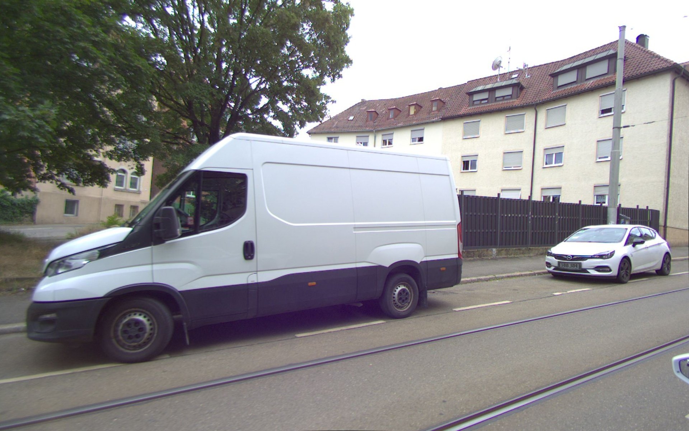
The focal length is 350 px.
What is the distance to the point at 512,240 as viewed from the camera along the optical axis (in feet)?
44.9

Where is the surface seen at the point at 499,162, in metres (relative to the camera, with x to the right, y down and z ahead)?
(12.20, -4.25, 28.31)

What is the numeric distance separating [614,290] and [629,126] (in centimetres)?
1923

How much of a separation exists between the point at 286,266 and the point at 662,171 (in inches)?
970

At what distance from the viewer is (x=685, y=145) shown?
21.9 metres

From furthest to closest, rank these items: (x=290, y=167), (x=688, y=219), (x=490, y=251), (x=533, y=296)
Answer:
(x=688, y=219) > (x=490, y=251) > (x=533, y=296) > (x=290, y=167)

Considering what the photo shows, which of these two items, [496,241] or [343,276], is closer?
[343,276]

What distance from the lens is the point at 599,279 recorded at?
29.9ft

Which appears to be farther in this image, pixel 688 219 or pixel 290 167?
pixel 688 219

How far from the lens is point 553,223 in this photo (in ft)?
49.0

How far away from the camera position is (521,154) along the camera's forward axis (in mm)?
27208

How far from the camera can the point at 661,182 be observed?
20193mm

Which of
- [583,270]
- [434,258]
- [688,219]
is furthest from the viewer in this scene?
[688,219]

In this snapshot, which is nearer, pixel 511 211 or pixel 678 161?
pixel 511 211

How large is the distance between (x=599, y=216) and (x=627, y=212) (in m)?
2.81

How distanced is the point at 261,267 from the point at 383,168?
2396mm

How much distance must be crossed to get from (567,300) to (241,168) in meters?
6.24

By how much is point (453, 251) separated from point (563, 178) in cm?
2296

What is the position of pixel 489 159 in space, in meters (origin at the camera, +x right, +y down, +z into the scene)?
(11.59, -4.59, 28.81)

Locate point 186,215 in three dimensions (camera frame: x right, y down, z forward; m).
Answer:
(-1.79, -0.03, 3.94)

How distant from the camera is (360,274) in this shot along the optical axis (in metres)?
5.09

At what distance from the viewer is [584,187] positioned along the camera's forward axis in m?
23.4

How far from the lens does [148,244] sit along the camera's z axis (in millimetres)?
3702
